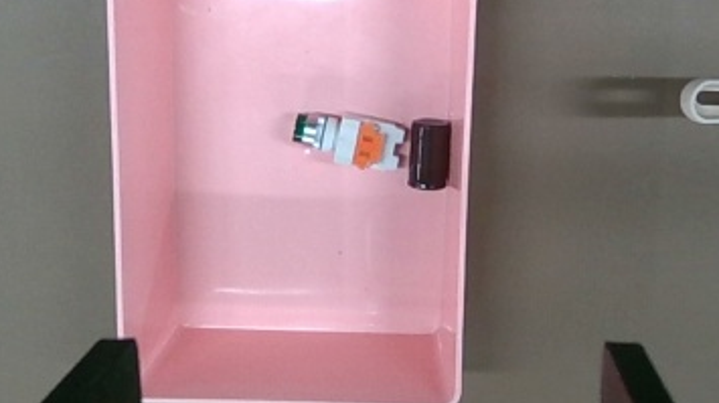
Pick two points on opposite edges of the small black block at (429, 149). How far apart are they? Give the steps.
Actual size ≈ 5.3 cm
Edge pixels: (428, 189), (431, 121)
Size in the image = √((431 - 428)² + (189 - 121)²) = 68 px
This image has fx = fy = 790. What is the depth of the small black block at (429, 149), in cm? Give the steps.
Distance from the camera = focal length · actual size / size in the image = 790 · 5.3 / 68 = 61.6 cm
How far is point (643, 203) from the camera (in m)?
0.641
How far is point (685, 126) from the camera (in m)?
0.633
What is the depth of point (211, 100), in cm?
62.1
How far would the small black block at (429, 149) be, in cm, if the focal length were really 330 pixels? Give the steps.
Distance from the camera = focal length · actual size / size in the image = 330 · 5.3 / 68 = 25.7 cm
